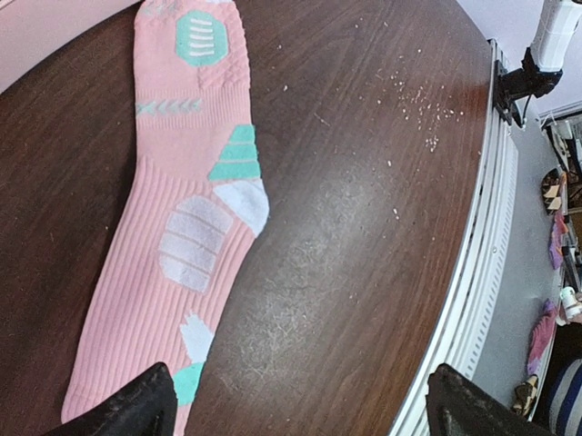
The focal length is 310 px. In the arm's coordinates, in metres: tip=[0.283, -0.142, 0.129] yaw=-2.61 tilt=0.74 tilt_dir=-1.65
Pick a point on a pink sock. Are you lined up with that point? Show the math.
Pink sock: pixel (196, 209)
Where the gripper would land if it went straight down: (219, 326)
Offset right in the picture: about -0.021 m
Offset up in the picture: about 0.079 m
Picture right, in the arm's axes = (cos(yaw), sin(yaw)) = (cos(-2.61), sin(-2.61)) = (-0.862, -0.507)
Picture up, in the arm's axes = (-sin(yaw), cos(yaw)) = (0.507, -0.862)
Move = offset right * picture right + offset up * picture up = -0.021 * (-0.862, -0.507) + 0.079 * (0.507, -0.862) = (0.058, -0.057) m
New position = tip + move = (0.283, -0.142) + (0.058, -0.057) = (0.341, -0.199) m
Length of the move = sqrt(0.058^2 + (-0.057)^2) = 0.081 m
Lined up (within 0.02 m)? 0.081 >= 0.02, so no
